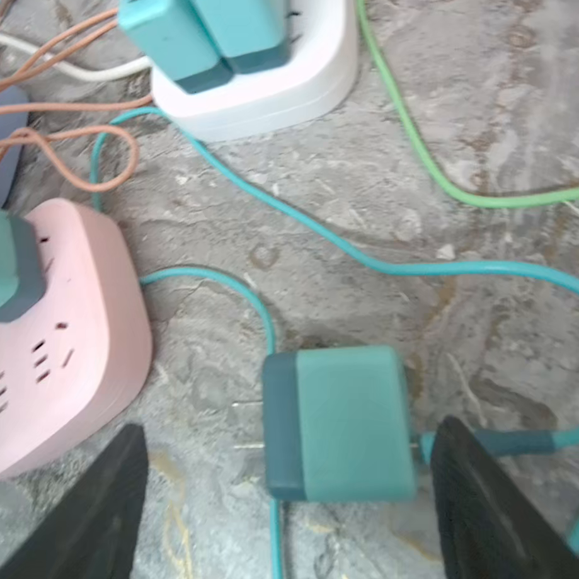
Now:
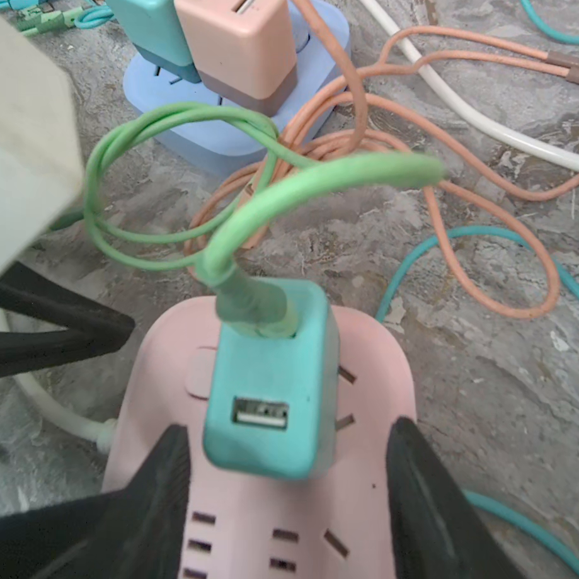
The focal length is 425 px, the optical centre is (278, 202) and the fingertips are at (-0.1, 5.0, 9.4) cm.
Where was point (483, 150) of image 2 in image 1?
[116, 92]
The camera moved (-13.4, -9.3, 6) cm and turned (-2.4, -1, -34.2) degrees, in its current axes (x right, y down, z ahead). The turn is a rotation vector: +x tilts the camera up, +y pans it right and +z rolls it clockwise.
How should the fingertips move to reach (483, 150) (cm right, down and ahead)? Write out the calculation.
Match in image 1: (116, 92)
Lens distortion: small
Without the rotation = (116, 92) rotated by (2.4, 1, 34.2) degrees = (217, 3)
Parallax in x = 217 - 483 = -266 px
Pixels from centre = 217 - 278 = -61 px
Depth = (focal length · move right - pixels from centre · move ahead) / parallax = (425 · (-13.4) - (-61) · 6) / (-266) = (-5695 - (-366)) / (-266) = -5329 / (-266) = 20.0 cm
Right of the camera ≈ 9.7 cm
Down from the camera ≈ -2.3 cm
Offset = (right, down, depth) - fingertips = (9.7, -2.3, 20.0) - (-0.1, 5.0, 9.4) = (9.8, -7.3, 10.6) cm
If I closed now, would that point be between the fingertips? no
